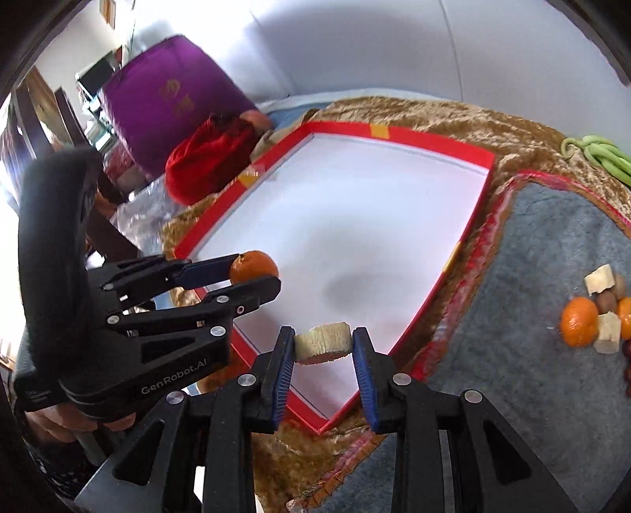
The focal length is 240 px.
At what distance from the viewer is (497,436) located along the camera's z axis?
0.05m

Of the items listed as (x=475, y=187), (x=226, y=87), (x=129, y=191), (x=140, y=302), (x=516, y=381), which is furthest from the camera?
(x=129, y=191)

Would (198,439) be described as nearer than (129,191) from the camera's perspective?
Yes

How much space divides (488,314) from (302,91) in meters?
0.58

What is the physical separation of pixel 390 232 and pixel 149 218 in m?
0.43

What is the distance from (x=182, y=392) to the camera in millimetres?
67

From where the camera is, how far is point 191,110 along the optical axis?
1.103 feet

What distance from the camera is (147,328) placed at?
9.1cm

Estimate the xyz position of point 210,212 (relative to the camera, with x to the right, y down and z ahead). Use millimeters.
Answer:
(-139, -72, 273)

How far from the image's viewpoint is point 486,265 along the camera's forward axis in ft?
0.47

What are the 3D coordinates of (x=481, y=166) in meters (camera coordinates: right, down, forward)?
(0.152, -0.099, 0.179)

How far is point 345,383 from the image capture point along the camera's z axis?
14.8cm

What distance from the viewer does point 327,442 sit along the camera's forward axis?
0.12 meters

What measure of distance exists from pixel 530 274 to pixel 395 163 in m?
0.17

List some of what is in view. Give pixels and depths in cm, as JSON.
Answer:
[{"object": "pale sugarcane chunk", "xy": [323, 341], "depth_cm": 10.7}, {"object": "mandarin", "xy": [254, 266], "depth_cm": 15.5}]

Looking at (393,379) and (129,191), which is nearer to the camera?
(393,379)

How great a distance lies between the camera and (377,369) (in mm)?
87

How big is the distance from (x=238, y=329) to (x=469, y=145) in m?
0.27
